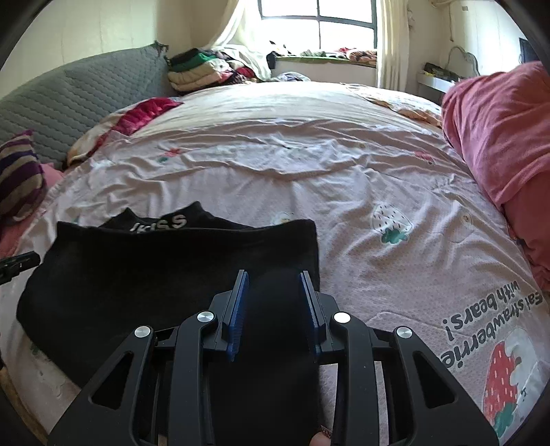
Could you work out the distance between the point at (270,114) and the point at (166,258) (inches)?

22.4 inches

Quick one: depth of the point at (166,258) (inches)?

7.8 inches

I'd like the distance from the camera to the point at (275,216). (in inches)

10.5 inches

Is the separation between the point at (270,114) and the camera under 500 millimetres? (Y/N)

N

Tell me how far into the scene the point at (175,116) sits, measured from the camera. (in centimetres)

77.4 centimetres

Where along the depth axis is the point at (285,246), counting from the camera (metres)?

0.199 metres

